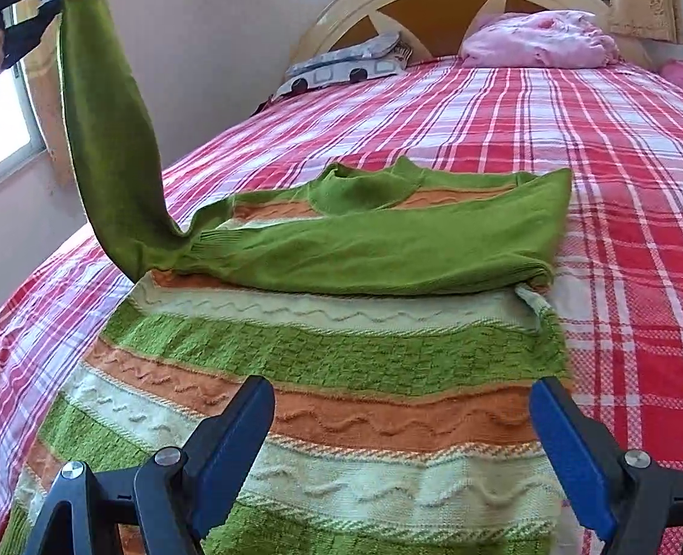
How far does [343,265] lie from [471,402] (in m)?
0.161

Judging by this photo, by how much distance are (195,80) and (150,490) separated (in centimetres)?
239.6

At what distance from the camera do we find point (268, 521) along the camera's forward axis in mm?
141

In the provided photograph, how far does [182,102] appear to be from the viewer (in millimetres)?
1864

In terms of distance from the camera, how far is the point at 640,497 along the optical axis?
0.045 metres

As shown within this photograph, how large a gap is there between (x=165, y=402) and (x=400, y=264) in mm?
197

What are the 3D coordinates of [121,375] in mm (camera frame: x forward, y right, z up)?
(266, -188, -81)

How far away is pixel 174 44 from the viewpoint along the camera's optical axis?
1.724 metres

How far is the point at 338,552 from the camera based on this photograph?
4.69 inches

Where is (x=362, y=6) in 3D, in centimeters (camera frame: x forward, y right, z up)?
(148.8, 4.5, 133.6)

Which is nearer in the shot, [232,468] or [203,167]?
[232,468]

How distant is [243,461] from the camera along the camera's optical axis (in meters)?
0.087

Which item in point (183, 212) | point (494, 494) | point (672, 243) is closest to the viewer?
point (494, 494)

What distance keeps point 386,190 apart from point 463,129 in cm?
25.6

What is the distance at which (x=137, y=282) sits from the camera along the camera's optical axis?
1.241 ft

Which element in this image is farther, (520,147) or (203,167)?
(203,167)

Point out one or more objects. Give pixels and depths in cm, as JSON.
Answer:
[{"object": "sweater", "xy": [336, 375], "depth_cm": 20.3}]

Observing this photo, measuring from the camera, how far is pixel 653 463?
0.171ft
